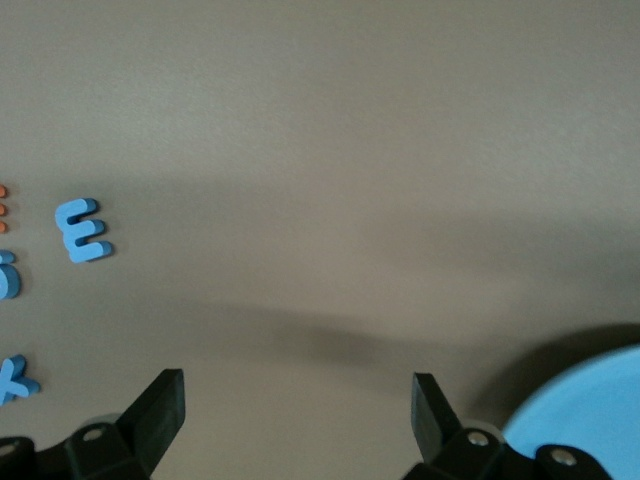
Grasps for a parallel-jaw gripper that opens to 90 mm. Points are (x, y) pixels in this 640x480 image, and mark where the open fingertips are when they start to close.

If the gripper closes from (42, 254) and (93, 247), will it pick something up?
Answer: No

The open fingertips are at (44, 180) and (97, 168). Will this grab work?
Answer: No

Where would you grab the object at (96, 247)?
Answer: [[82, 269], [89, 188]]

